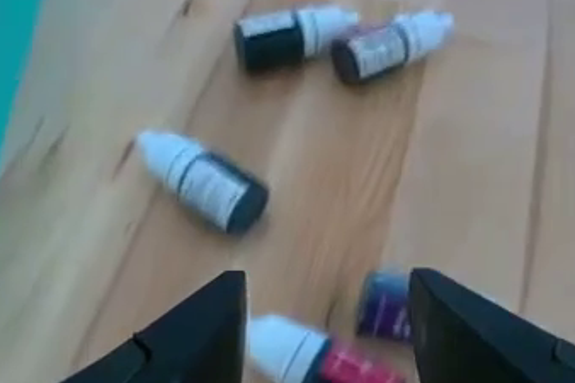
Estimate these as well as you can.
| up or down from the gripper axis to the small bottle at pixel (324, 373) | Down. |
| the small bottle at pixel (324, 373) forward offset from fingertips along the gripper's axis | 2.0 centimeters. |
